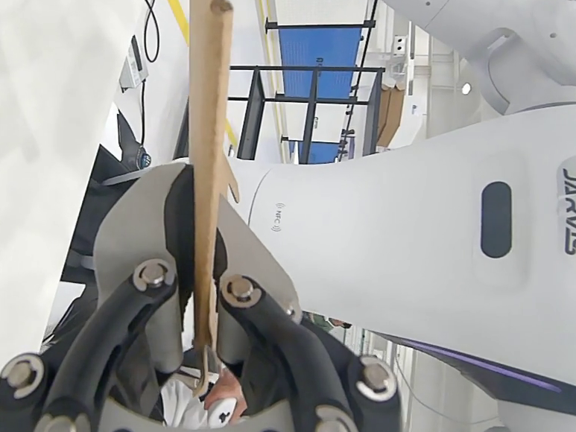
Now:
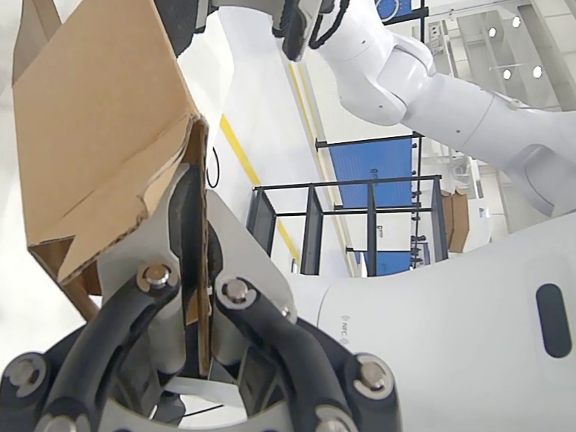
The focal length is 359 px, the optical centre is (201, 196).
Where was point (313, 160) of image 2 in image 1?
[261, 42]
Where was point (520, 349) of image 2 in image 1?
[455, 246]
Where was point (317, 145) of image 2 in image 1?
[267, 26]
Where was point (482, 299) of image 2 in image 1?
[424, 193]
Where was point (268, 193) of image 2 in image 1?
hidden
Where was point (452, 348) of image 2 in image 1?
[385, 240]
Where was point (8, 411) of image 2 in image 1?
on the gripper
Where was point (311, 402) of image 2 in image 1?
on the gripper
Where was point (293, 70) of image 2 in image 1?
out of view
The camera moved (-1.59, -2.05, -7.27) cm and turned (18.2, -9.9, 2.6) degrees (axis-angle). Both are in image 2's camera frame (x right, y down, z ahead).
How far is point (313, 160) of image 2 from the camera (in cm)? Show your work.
Match in image 1: (261, 42)
Lens distortion: small
Without the rotation = (261, 42) rotated by (-18.2, 9.9, -2.6) degrees = (316, 157)
Parallax in x = 316 - 313 = 3 px, too small to triangulate
Depth ≈ 413.0 cm
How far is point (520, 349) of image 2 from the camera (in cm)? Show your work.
Match in image 1: (455, 246)
Lens distortion: too large to triangulate
Depth ≈ 32.5 cm
